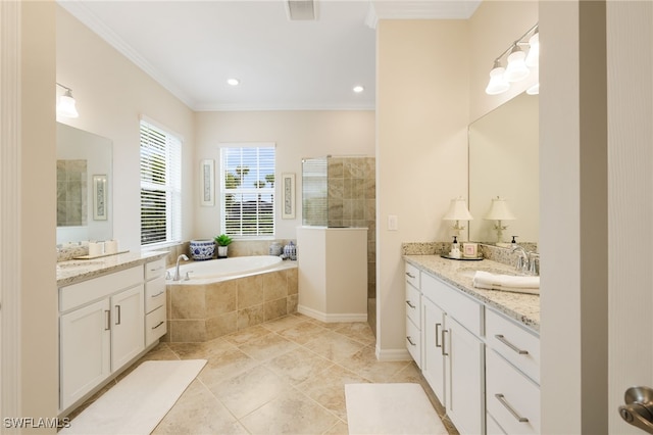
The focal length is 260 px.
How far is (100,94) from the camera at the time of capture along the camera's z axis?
245cm

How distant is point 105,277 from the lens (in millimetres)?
1843

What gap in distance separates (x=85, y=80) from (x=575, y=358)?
352 centimetres

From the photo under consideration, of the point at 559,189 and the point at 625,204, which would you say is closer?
the point at 625,204

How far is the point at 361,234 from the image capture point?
10.5 feet

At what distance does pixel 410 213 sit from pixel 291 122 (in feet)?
9.07

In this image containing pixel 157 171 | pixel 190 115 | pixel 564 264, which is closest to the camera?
pixel 564 264

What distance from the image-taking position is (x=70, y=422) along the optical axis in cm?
157

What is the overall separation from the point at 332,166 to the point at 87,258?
2719 mm

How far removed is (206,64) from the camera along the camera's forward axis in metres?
3.05

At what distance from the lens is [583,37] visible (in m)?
0.52

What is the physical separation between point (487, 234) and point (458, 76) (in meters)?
1.37

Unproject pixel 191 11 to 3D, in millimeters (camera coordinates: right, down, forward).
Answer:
(-1174, -1786, 2252)

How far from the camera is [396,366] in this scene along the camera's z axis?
216 centimetres

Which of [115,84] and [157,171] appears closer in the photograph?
[115,84]

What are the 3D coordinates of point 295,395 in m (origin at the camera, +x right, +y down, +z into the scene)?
(-0.22, 1.24, 1.80)

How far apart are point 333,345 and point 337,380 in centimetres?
53

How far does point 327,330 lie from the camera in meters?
2.84

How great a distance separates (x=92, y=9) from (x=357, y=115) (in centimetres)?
319

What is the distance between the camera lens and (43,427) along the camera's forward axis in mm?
818

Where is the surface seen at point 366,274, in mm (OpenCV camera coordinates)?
(497, 698, 3195)

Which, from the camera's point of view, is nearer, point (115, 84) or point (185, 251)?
point (115, 84)

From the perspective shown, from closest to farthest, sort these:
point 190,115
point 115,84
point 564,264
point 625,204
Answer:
point 625,204
point 564,264
point 115,84
point 190,115
